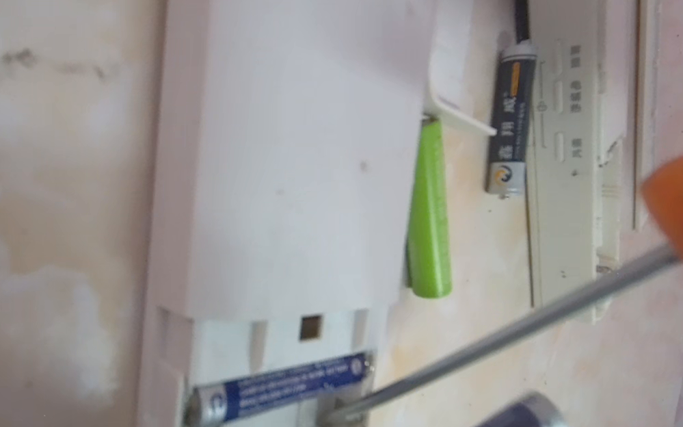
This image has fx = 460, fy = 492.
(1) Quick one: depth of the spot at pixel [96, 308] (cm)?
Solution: Around 6.5 centimetres.
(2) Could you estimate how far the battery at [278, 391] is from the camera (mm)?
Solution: Around 77 millimetres.
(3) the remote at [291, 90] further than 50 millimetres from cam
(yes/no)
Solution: Yes.
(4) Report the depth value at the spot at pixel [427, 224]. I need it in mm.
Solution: Around 122 millimetres.
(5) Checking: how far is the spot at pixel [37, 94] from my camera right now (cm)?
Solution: Around 5.7 centimetres.
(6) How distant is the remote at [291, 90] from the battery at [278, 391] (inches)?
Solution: Around 1.9 inches.
